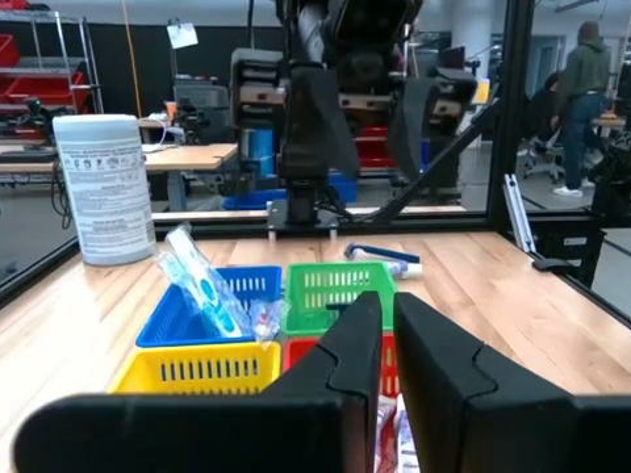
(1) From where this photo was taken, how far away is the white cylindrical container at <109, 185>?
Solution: 622 mm
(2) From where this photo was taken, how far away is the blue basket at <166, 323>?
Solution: 390 mm
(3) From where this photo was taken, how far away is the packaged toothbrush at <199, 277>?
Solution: 432 mm
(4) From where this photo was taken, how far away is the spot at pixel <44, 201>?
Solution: 4291 mm
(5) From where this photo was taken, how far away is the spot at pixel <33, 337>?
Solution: 470 mm
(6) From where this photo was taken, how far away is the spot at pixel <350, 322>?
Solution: 85 mm
